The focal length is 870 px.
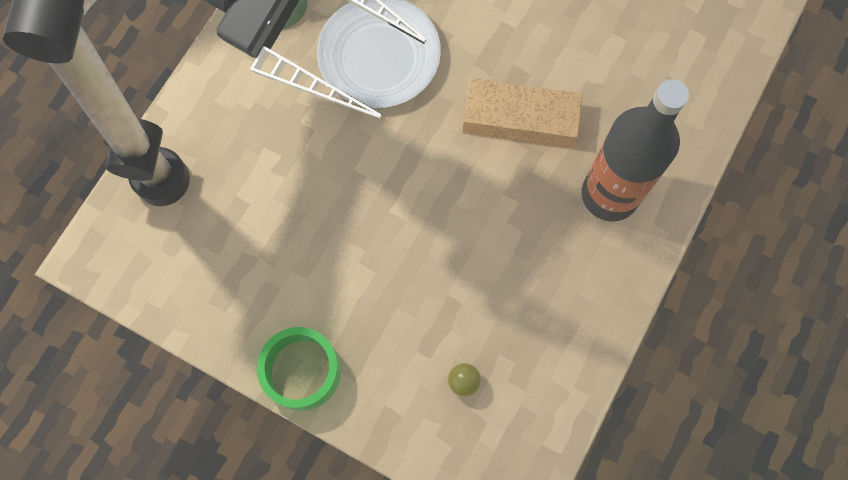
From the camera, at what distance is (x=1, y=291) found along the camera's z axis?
5.994ft

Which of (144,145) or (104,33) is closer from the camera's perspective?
(144,145)

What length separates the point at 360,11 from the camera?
117.8 centimetres

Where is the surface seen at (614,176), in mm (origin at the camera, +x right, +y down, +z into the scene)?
(215, -72, 978)

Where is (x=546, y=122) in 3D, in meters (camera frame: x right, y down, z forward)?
(0.156, -0.150, 1.108)

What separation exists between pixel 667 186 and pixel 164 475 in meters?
1.157

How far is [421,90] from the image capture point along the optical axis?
3.731 feet

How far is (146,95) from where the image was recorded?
1.944 meters

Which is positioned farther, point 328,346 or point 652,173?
point 328,346

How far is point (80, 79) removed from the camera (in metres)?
0.796

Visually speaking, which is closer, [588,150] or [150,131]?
[150,131]

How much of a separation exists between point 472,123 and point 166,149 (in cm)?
39.2

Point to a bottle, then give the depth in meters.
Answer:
(635, 154), 0.919 meters

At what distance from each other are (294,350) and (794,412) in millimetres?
1147

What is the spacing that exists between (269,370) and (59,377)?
92.6 cm

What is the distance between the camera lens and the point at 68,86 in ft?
2.670

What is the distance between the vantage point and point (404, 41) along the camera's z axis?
1179 millimetres

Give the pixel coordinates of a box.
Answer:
(522, 113)

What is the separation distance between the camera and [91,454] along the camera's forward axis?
1.736 m
